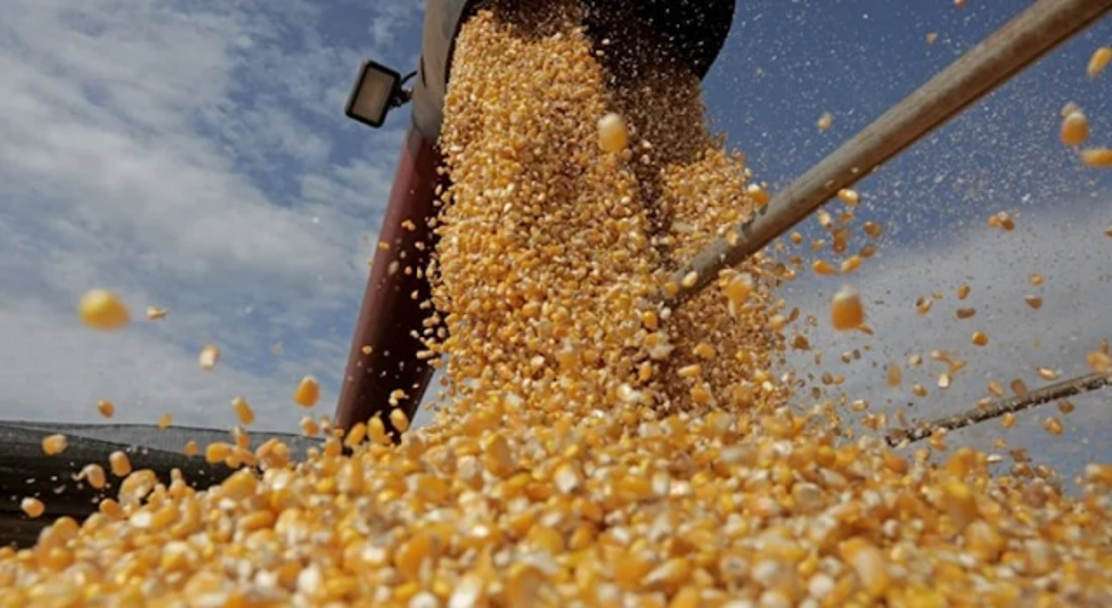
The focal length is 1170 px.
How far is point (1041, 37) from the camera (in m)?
2.397
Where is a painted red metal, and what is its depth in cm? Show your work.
Pixel: (395, 296)
Edge pixels: (364, 421), (423, 136)
Apparent size = sqrt((423 - 364)^2 + (421 - 136)^2) = 291 px
Actual size: about 120.0 cm
Distance from the camera = focal length * actual size / apparent size = 1170 * 120.0 / 291 = 482.5 cm
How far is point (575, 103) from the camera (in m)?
3.740
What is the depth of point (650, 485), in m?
2.282
